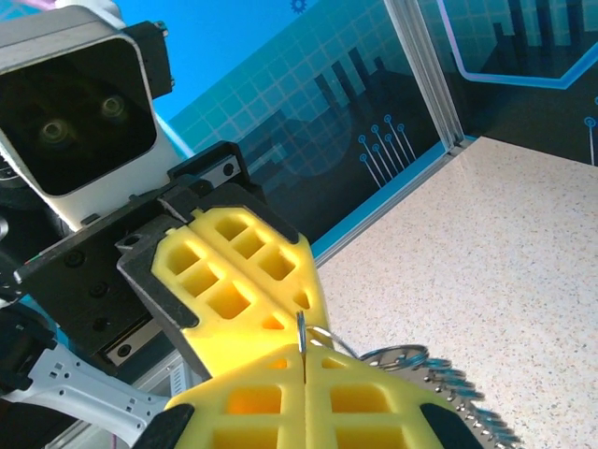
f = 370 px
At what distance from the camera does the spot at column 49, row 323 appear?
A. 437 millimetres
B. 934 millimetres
A. 437 millimetres
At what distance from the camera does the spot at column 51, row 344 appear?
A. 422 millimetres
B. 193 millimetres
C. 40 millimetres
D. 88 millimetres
A. 422 millimetres
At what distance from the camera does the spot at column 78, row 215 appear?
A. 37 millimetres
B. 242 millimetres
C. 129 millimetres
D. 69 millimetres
C. 129 millimetres
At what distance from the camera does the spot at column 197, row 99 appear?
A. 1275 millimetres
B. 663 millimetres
B. 663 millimetres
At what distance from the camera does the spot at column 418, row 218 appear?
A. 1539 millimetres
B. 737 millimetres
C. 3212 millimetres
B. 737 millimetres
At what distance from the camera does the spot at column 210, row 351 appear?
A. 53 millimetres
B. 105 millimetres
B. 105 millimetres
